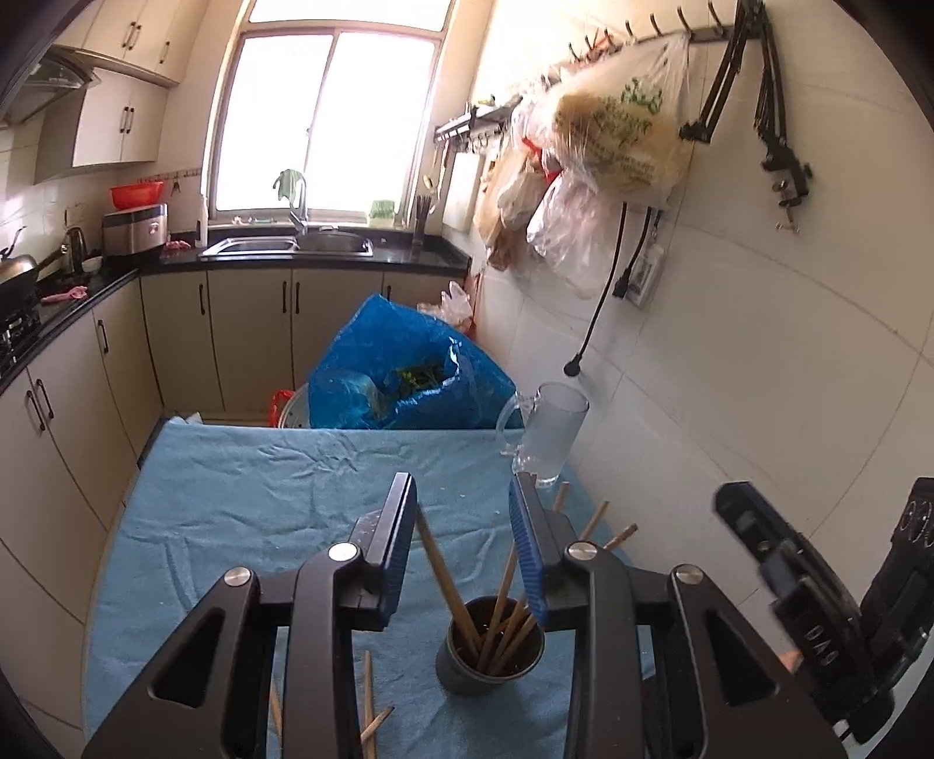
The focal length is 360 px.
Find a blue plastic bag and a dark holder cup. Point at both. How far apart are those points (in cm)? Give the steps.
Blue plastic bag: pixel (358, 386), depth ≈ 76.8 cm
Dark holder cup: pixel (459, 678), depth ≈ 23.1 cm
Gap in the image plane ≈ 34.1 cm
Depth gap = 76.8 - 23.1 = 53.7 cm
Total distance = √(gap in the image plane² + depth gap²) = √(34.1² + 53.7²) = 63.6 cm
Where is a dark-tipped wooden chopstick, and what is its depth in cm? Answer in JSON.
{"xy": [462, 618], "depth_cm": 24.4}
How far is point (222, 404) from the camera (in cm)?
140.6
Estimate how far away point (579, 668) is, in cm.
4.8
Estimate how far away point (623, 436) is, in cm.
62.4
